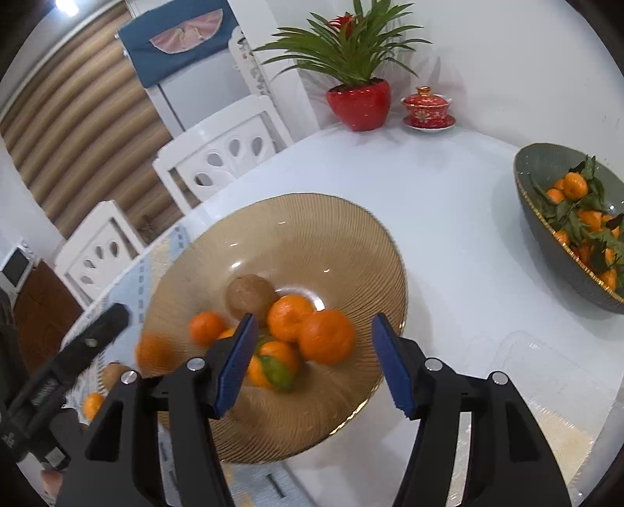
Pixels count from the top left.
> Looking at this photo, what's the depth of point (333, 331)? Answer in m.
0.178 m
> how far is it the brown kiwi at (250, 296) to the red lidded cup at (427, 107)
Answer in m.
0.454 m
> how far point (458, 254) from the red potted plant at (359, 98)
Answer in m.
0.398 m
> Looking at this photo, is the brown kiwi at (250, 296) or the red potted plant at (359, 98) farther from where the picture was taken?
The red potted plant
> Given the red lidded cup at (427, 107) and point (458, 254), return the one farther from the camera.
The red lidded cup at (427, 107)
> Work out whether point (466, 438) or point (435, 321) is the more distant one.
Point (435, 321)
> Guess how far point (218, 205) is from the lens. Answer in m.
0.490 m
